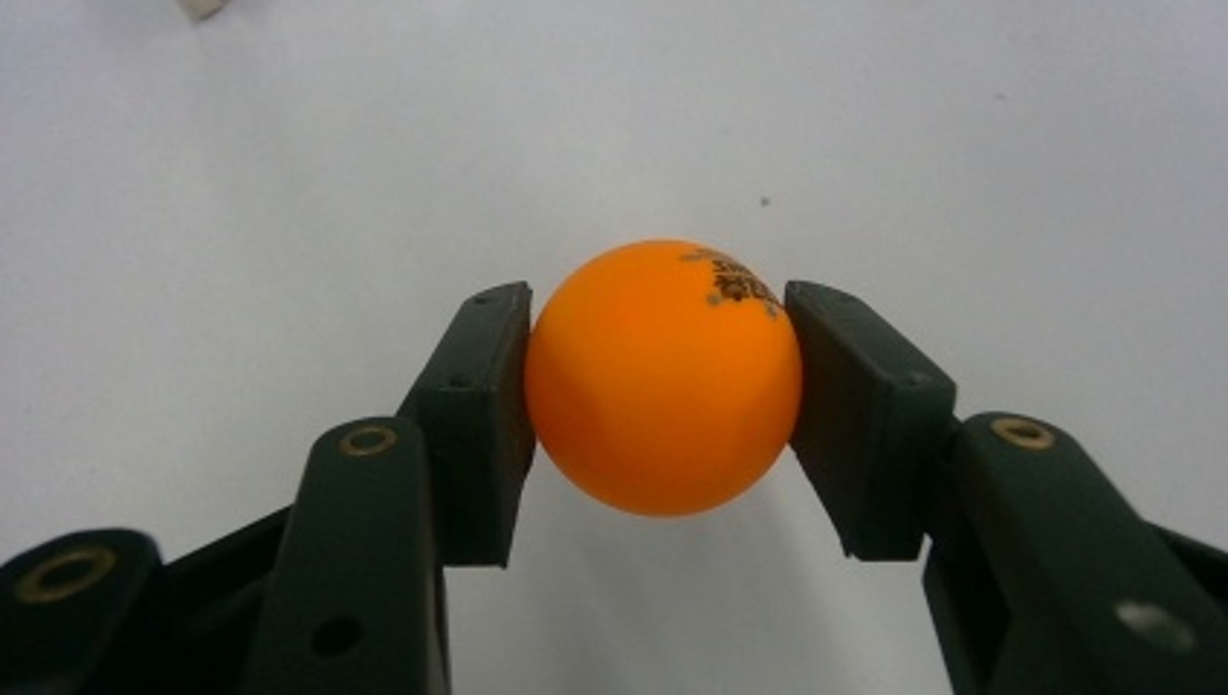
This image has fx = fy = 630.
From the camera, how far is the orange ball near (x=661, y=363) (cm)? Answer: Maybe 8.4 cm.
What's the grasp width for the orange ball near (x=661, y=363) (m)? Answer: Best guess: 0.040 m.
